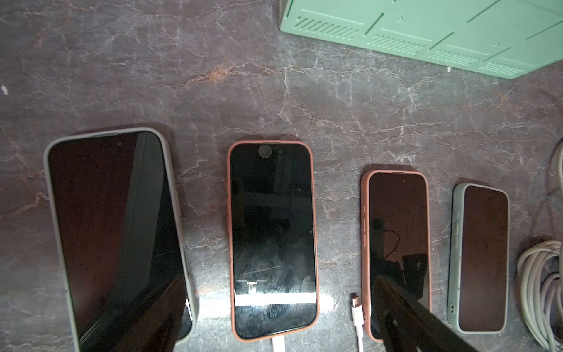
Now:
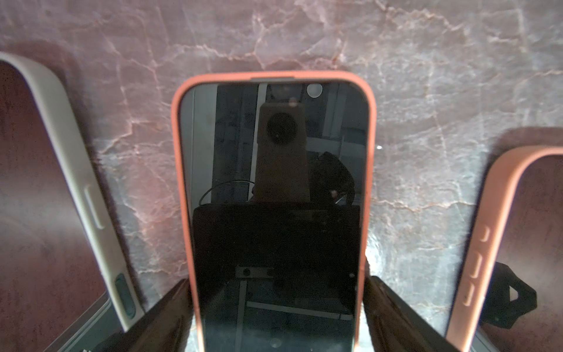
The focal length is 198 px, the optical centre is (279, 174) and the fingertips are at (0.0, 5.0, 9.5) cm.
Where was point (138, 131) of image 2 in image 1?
[202, 165]
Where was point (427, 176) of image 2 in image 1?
[337, 185]
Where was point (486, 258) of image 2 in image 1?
[366, 219]
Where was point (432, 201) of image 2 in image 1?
[342, 196]
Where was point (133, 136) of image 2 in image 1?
[198, 167]
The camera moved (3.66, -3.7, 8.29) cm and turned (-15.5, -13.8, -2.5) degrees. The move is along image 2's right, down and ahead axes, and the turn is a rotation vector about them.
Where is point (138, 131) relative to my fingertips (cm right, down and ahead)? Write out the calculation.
In image 1: (202, 165)
Lens distortion: small
With the camera's turn undone = (202, 165) rotated by (15.5, 13.8, 2.5) degrees = (252, 109)
Disparity in x = 252 − 138 = 114 px
Pixels from centre = 252 − 279 = -27 px
Depth = (focal length × move right − pixels from centre × move ahead) / disparity = (198 × 3.66 − (-27) × 8.29) / 114 = (724.68 − (-223.83)) / 114 = 948.51 / 114 = 8.3 cm
Right of the camera = (x − centre x) × depth / focal length = (138 − 279) × 8.3 / 198 = -5.9 cm
Down from the camera = (y − centre y) × depth / focal length = (131 − 174) × 8.3 / 198 = -1.8 cm
From the fingertips = (right, down, depth) − fingertips = (-5.9, -1.8, 8.3) − (0.0, 5.0, 9.5) = (-5.9, -6.8, -1.2) cm
Between the fingers? no
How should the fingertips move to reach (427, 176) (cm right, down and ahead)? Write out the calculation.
In image 1: (337, 185)
Lens distortion: small
With the camera's turn undone = (337, 185) rotated by (15.5, 13.8, 2.5) degrees = (397, 133)
Disparity in y = 133 − 176 = -43 px
Pixels from centre = 133 − 174 = -41 px
Depth = (focal length × move down − pixels from centre × move ahead) / disparity = (198 × (-3.7) − (-41) × 8.29) / (-43) = (-732.6 − (-339.89)) / (-43) = -392.71 / (-43) = 9.1 cm
Right of the camera = (x − centre x) × depth / focal length = (427 − 279) × 9.1 / 198 = 6.8 cm
Down from the camera = (y − centre y) × depth / focal length = (176 − 174) × 9.1 / 198 = 0.1 cm
From the fingertips = (right, down, depth) − fingertips = (6.8, 0.1, 9.1) − (0.0, 5.0, 9.5) = (6.8, -4.9, -0.4) cm
Between the fingers? no
